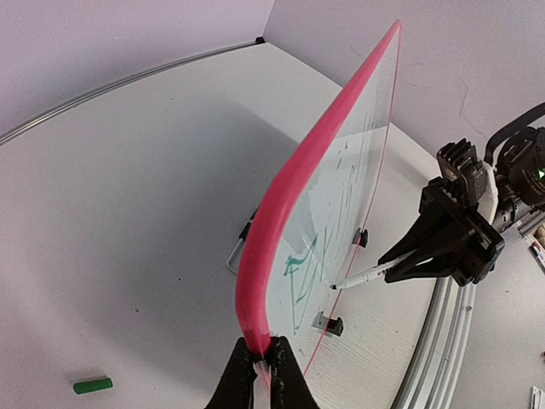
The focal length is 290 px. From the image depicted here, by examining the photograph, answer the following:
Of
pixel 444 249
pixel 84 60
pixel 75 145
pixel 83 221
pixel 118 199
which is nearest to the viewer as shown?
pixel 444 249

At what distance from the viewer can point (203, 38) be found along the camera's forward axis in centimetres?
67.6

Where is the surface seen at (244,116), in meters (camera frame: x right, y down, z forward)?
(-0.040, -0.164, 0.557)

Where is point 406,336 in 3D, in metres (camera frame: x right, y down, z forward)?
(0.212, 0.206, 0.366)

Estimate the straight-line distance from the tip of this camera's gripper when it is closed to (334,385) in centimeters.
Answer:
28.3

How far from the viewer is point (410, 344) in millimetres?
359

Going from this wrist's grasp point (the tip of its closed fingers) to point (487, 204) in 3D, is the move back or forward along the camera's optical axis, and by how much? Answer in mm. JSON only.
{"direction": "forward", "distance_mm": 105}

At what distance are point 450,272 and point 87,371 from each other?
0.385 m

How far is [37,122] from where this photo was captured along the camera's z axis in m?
0.396

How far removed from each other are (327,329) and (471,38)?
2.454 ft

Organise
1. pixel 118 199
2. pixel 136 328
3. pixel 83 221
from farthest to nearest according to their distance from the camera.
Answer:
pixel 118 199 > pixel 83 221 > pixel 136 328

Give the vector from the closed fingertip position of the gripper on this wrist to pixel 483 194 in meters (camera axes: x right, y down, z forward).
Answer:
(0.179, -0.055, 0.099)

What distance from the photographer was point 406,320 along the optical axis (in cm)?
38.3

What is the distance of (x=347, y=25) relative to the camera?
2.328ft

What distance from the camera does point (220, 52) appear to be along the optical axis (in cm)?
73.0

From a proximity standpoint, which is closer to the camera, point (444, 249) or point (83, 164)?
point (444, 249)

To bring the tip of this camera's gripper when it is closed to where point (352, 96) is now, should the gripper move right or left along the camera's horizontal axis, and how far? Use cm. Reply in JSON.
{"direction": "right", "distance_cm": 3.2}

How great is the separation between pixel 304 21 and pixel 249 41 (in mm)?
191

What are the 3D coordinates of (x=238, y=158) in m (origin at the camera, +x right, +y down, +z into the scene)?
(-0.044, -0.069, 0.480)

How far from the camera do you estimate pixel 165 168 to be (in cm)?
42.2

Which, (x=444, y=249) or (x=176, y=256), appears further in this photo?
(x=176, y=256)

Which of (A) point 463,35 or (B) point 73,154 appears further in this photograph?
(A) point 463,35

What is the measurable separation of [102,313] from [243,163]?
312 millimetres

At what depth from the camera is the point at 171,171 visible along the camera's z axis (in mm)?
422

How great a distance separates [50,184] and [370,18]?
2.733 ft

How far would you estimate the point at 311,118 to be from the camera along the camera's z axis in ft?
2.045

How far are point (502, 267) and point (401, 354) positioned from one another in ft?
1.405
